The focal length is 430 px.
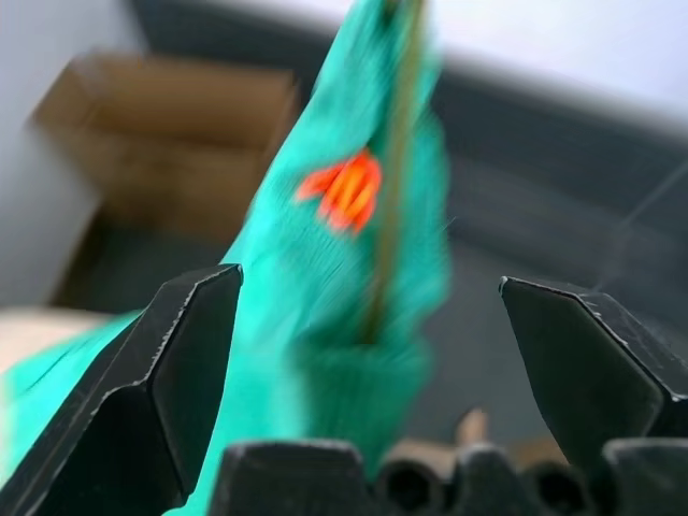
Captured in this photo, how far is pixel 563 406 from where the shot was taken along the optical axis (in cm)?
7.9

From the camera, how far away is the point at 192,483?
0.225ft

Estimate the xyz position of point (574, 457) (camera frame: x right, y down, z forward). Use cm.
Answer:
(4.3, 3.6, 7.7)

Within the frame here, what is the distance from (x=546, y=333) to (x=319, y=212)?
6.8 cm

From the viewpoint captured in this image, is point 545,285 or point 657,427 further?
point 545,285

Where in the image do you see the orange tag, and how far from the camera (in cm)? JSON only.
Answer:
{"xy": [344, 188], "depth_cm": 12.7}

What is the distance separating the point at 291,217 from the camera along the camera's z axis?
0.13 metres

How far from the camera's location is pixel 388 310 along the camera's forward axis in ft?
0.36

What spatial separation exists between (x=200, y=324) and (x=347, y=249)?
0.169ft

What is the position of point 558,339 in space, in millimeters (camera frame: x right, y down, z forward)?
(42, 16, 81)

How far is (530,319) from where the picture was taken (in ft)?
0.30

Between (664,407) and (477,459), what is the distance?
0.03 metres

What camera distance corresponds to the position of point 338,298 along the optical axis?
0.362 ft

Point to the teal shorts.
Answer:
(355, 270)

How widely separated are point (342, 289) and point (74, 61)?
1001 mm

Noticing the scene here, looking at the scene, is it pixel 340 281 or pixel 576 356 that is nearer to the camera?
pixel 576 356

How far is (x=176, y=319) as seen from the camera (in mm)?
69

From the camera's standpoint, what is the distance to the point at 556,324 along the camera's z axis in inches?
3.25
